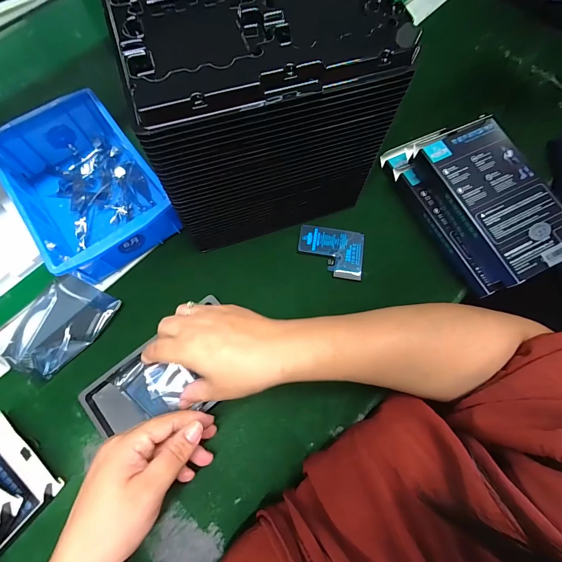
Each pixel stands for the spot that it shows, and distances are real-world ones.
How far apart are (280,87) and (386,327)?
196 millimetres

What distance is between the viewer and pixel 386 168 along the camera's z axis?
1.290ft

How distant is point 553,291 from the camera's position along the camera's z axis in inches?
15.59

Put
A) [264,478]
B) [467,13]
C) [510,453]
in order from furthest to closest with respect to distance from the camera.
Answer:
1. [467,13]
2. [264,478]
3. [510,453]

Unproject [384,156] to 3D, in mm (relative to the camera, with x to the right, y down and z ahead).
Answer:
(131, -157, 394)

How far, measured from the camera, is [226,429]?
304mm

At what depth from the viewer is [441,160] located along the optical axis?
0.322 meters

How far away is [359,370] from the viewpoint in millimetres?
252

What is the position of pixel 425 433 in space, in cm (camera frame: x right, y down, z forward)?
(10.7, 11.3, 23.1)

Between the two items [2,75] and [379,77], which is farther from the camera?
[2,75]

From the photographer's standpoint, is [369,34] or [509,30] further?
[509,30]

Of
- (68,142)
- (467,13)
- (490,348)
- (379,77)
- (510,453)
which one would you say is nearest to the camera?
(510,453)

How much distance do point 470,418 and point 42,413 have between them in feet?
1.262

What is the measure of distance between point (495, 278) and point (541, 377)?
4.70 inches

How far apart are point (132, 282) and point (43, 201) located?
0.508ft

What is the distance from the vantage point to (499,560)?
14.9 cm

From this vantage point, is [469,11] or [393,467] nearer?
[393,467]

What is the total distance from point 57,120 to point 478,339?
1.648 feet

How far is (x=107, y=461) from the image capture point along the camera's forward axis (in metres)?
0.217

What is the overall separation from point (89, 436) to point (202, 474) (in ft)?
0.386

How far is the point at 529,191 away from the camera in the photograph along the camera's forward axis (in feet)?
1.022

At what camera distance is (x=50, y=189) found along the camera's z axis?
38.1cm

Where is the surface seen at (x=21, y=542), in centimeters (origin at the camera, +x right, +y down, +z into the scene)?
(-22.8, 23.0, 27.3)
